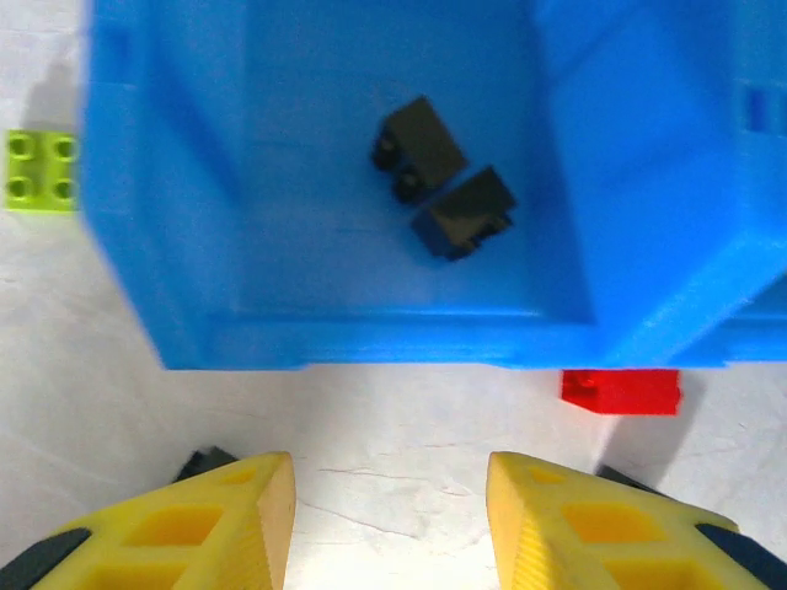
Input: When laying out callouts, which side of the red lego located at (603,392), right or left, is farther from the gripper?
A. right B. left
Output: A.
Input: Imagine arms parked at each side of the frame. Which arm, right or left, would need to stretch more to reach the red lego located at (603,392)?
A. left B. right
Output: A.
